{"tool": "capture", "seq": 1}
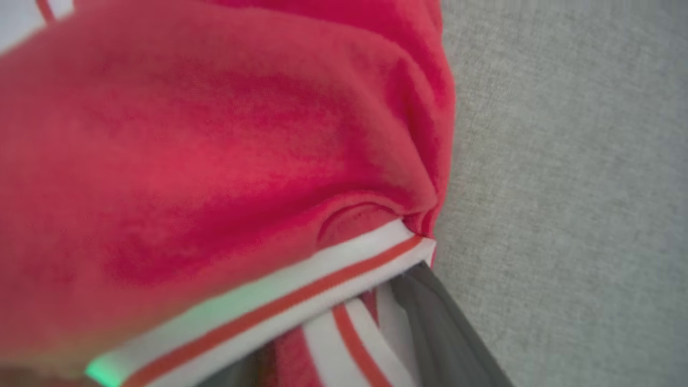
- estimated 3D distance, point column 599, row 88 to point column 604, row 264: 6.0 centimeters
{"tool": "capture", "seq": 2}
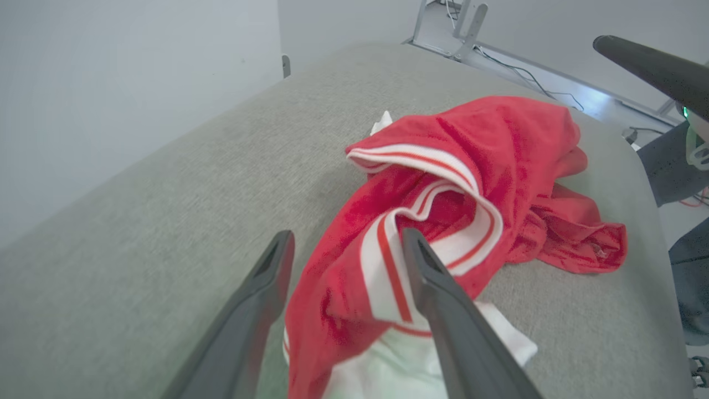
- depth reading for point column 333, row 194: 24.3 centimeters
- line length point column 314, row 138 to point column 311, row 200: 9.1 centimeters
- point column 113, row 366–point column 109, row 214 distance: 12.6 centimeters
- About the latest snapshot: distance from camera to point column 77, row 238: 20.2 centimeters
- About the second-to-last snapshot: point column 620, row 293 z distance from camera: 8.5 centimeters
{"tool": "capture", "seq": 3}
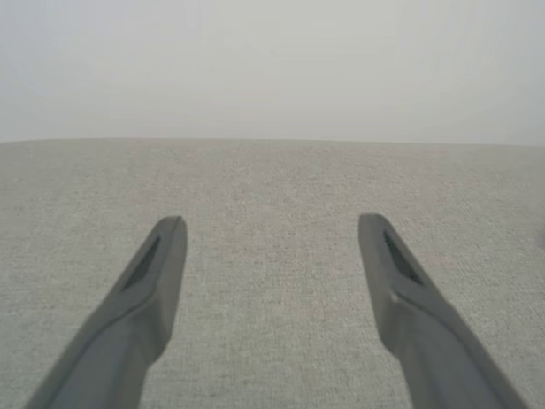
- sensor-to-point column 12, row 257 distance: 30.6 centimeters
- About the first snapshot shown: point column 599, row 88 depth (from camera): 8.6 centimeters
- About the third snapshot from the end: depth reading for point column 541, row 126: 8.3 centimeters
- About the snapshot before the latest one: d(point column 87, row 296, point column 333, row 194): 18.6 centimeters
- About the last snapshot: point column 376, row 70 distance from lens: 58.5 centimeters
